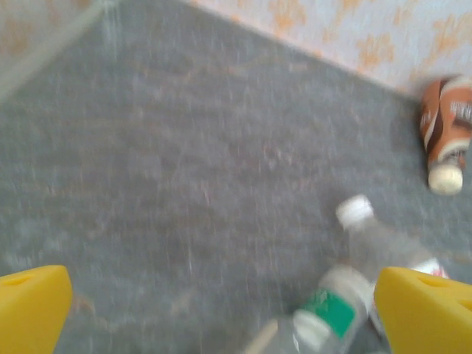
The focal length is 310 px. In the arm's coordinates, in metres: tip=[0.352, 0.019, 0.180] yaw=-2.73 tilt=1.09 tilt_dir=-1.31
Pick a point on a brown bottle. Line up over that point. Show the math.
Brown bottle: pixel (448, 131)
Where the gripper would land: (165, 340)
Offset right in the image ≈ 0.318 m
Offset up in the image ≈ 0.224 m
Image right, in the arm's axes = (cos(yaw), sin(yaw)) = (cos(-2.73), sin(-2.73)) = (-0.916, -0.400)
Image up, in the arm's axes = (-sin(yaw), cos(yaw)) = (0.400, -0.916)
Move = offset right × image right + offset up × image up = 0.318 × (-0.916, -0.400) + 0.224 × (0.400, -0.916) = (-0.202, -0.332) m
Goal = tip + move = (0.352, 0.019) + (-0.202, -0.332) = (0.150, -0.313) m
Length of the move = √((-0.202)² + (-0.332)²) = 0.389 m
Lined up before moving (within 0.02 m)? 0.389 ≥ 0.02, so no
